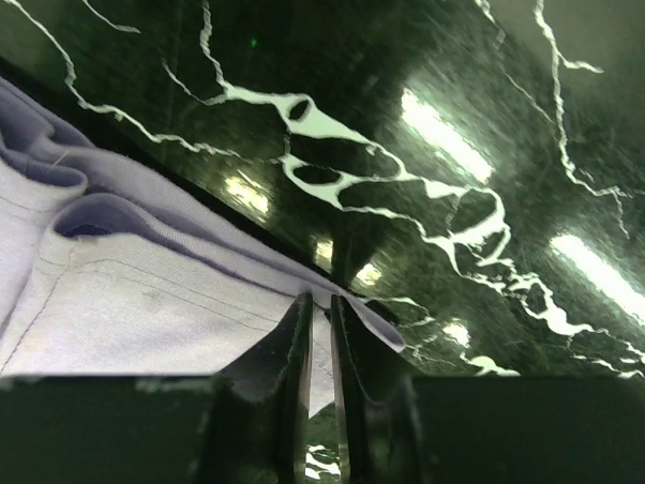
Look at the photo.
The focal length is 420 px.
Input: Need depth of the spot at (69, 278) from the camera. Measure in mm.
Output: 143 mm
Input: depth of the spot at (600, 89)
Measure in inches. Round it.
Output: 4 in
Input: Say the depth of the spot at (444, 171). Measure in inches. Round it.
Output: 5 in
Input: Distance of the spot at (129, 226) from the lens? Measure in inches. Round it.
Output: 5 in
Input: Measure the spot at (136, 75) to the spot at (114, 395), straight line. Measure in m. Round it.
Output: 0.10 m
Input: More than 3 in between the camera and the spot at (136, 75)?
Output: yes
